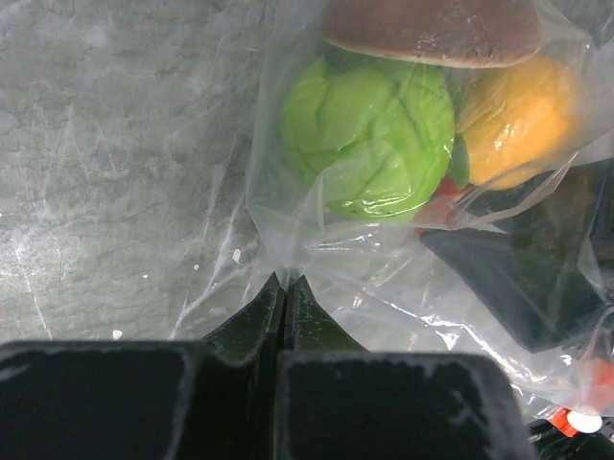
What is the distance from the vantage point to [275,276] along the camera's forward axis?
0.432ft

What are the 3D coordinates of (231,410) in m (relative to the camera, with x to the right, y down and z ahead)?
(-0.011, 0.025, 0.053)

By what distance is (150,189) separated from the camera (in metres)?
0.16

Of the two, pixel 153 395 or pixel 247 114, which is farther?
pixel 247 114

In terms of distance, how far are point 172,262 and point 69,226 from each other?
0.04 meters

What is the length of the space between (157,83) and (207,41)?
0.03 m

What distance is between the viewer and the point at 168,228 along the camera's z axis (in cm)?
16.8

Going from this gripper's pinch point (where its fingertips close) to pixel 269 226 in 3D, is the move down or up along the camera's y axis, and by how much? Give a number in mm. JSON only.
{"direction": "up", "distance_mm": 22}

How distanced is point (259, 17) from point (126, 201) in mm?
93

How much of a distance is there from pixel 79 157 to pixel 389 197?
0.12m

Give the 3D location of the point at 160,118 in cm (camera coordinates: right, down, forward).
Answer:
(-5.8, -4.6, 14.9)

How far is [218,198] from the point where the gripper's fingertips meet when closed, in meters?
0.06

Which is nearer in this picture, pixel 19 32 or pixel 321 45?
pixel 19 32

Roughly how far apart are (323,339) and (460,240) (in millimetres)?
149

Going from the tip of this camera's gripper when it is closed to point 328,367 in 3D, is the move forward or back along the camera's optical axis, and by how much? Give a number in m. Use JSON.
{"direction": "back", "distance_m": 0.116}

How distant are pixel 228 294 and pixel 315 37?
0.13 meters

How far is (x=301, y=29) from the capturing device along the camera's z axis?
0.16m

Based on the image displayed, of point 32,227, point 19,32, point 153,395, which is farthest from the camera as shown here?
point 32,227

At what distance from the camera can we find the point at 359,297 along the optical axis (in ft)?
0.76

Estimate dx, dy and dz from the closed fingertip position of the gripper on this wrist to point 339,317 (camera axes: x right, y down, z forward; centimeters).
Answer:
(1.9, 3.4, 8.2)

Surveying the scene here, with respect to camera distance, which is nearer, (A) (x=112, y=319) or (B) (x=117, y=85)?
(B) (x=117, y=85)

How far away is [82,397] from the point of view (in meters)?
0.03

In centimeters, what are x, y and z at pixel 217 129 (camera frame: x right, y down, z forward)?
(-3.8, -4.4, 16.0)

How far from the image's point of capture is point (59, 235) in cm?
15.0

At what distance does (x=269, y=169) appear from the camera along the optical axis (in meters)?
0.17

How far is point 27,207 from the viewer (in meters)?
0.14

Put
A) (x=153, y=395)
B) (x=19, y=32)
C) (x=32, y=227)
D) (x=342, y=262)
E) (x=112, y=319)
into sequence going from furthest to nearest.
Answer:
(x=342, y=262) → (x=112, y=319) → (x=32, y=227) → (x=19, y=32) → (x=153, y=395)
